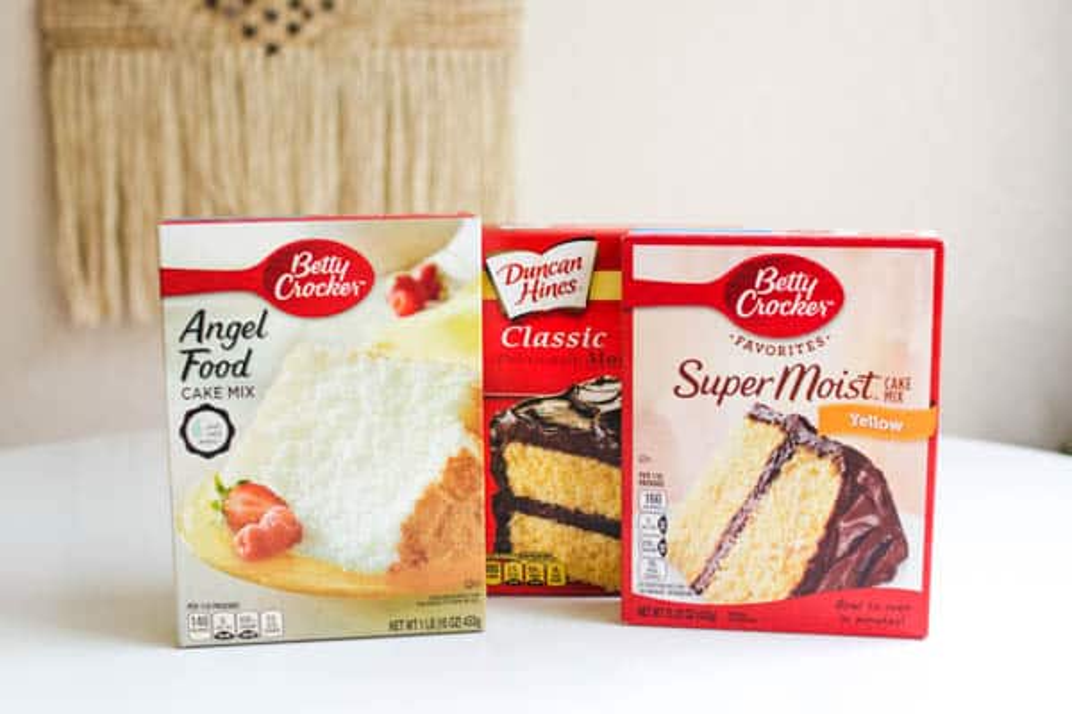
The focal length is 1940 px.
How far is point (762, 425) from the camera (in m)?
0.917
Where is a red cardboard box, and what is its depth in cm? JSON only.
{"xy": [779, 429], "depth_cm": 91.5}
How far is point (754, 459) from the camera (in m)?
0.917
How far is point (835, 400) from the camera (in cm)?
90.8
